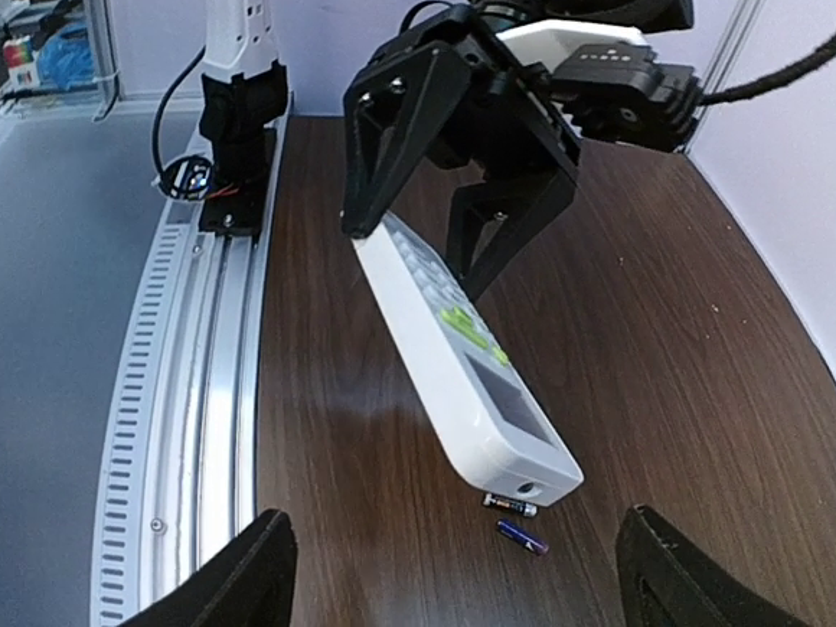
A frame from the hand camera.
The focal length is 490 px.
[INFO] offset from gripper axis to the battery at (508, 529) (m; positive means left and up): -0.042, -0.219
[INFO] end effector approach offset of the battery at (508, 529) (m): 0.167
